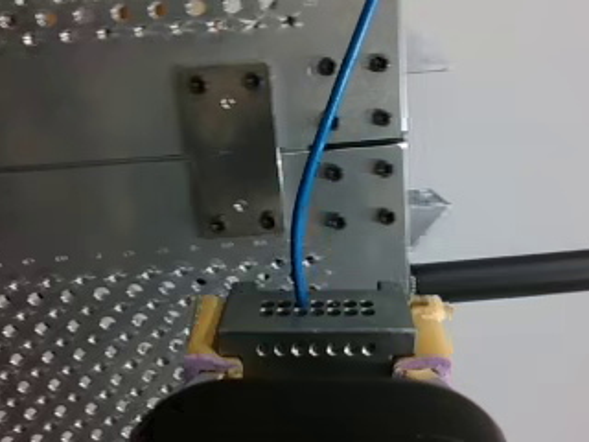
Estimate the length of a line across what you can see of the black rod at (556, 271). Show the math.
True size ≈ 2.7 cm
Edge pixels: (555, 252), (558, 291)
Size in the image = √((558 - 555)² + (291 - 252)²) = 39 px
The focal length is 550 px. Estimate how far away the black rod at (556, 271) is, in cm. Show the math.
Depth = focal length × true size / size in the image = 550 × 2.7 / 39 = 38.1 cm
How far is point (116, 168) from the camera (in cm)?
32.3
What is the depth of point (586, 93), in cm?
36.7
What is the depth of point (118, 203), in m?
0.329
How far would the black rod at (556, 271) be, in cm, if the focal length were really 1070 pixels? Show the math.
Depth = focal length × true size / size in the image = 1070 × 2.7 / 39 = 74.1 cm
